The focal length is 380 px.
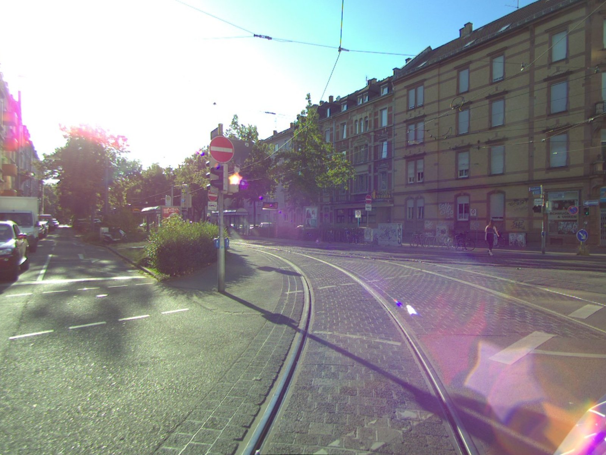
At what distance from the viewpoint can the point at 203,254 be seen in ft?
42.1

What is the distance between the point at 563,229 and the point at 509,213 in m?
4.04

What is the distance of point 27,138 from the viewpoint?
75.3 meters

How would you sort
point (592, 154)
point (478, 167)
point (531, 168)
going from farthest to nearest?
1. point (478, 167)
2. point (531, 168)
3. point (592, 154)

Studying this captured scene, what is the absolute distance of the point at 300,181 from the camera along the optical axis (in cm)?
3909

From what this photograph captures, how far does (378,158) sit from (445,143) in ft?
27.5

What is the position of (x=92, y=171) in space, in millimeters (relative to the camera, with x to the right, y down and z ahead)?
(-25995, -6593, 46072)

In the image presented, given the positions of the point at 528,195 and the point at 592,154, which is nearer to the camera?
the point at 592,154

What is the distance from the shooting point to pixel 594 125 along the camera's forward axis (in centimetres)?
2561

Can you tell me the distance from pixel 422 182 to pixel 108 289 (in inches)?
1334

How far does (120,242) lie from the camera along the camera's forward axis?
86.8 feet

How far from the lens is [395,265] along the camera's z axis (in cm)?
1275

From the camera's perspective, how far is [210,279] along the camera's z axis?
998 centimetres

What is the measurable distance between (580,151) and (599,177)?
2280 mm

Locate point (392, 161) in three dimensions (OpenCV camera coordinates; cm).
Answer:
(980, -695, 4113)

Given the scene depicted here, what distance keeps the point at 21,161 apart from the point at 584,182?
257ft

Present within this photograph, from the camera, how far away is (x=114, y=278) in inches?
422

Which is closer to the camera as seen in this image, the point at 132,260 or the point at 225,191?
the point at 132,260

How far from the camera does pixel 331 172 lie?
41.1 metres

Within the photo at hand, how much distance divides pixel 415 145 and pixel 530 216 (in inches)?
520

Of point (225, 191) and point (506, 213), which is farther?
point (225, 191)

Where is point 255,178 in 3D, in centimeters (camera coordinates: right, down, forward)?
(-560, -554, 4436)

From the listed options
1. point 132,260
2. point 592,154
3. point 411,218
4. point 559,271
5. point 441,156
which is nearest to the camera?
point 559,271
